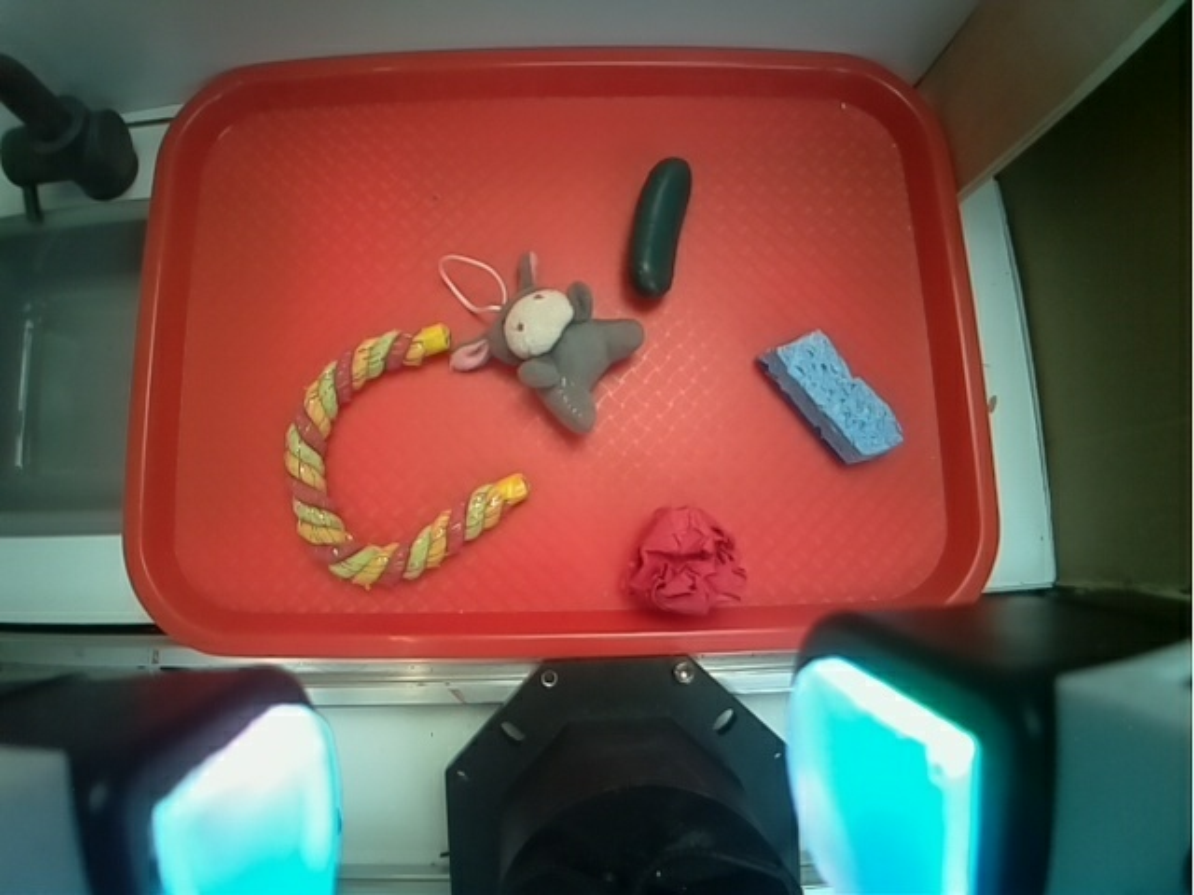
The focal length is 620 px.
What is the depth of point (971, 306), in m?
0.295
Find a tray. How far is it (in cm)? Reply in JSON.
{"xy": [562, 114], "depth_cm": 32.5}
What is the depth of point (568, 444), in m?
0.303
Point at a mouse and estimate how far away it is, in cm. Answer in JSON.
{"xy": [562, 345], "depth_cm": 27.8}
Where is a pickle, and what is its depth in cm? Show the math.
Pixel: (659, 226)
Opposite edges: (642, 298), (672, 157)
Size in pixels = sqrt((672 - 642)**2 + (298 - 157)**2) = 144 px
Physical size ~ 7.2 cm
Depth = focal length * physical size / size in pixels = 620 * 7.2 / 144 = 31.0 cm
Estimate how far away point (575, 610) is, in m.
0.294
